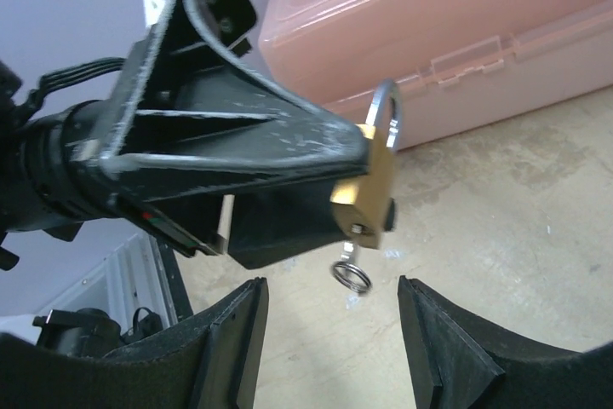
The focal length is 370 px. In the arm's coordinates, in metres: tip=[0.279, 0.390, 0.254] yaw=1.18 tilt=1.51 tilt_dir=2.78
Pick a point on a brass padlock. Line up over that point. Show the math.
Brass padlock: pixel (360, 193)
Going straight down, the gripper lands at: (445, 401)
Offset right in the image ≈ 0.025 m (as if seen from straight overhead; perspective puts the point's pixel left of the landing spot)
Offset up in the image ≈ 0.004 m
Image right, in the arm's axes = (cos(yaw), sin(yaw)) = (cos(1.18), sin(1.18)) = (0.381, 0.925)
Image up, in the arm's axes = (-sin(yaw), cos(yaw)) = (-0.925, 0.381)
Move = offset right × image right + offset up × image up = 0.025 × (0.381, 0.925) + 0.004 × (-0.925, 0.381) = (0.006, 0.025) m
Goal = tip + move = (0.279, 0.390) + (0.006, 0.025) = (0.285, 0.415) m
Length of the move = √(0.006² + 0.025²) = 0.026 m
Lined up before moving (within 0.02 m)? 0.026 ≥ 0.02, so no
